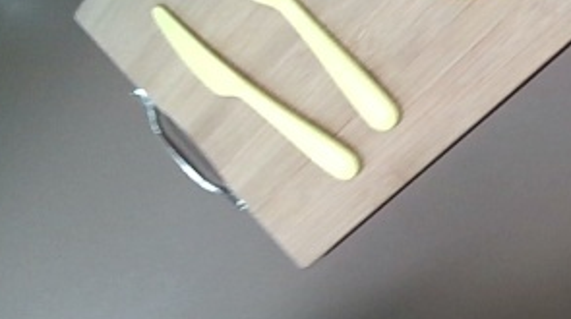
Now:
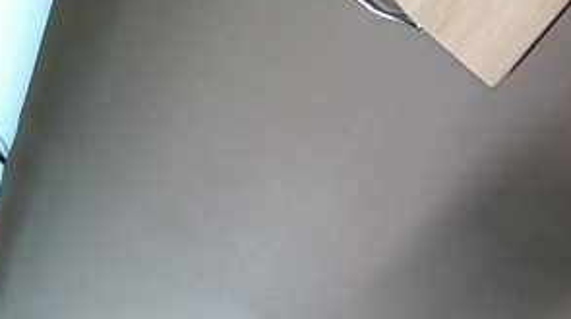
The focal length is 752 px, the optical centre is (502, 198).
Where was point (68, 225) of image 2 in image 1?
out of view
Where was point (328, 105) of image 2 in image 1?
[143, 258]
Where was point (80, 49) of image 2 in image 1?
out of view
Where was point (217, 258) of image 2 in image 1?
out of view
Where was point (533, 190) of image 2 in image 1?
out of view
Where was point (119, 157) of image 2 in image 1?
out of view
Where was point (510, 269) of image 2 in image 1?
out of view
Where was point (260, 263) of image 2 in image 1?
out of view
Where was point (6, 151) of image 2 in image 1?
out of view
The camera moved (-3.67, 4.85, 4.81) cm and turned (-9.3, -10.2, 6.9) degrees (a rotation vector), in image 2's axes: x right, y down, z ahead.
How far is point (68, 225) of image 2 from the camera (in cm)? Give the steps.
Same point in image 1: out of view, so can't triangulate
Depth ≈ 81.1 cm
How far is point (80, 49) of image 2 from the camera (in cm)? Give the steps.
Same point in image 1: out of view, so can't triangulate
Depth ≈ 65.5 cm
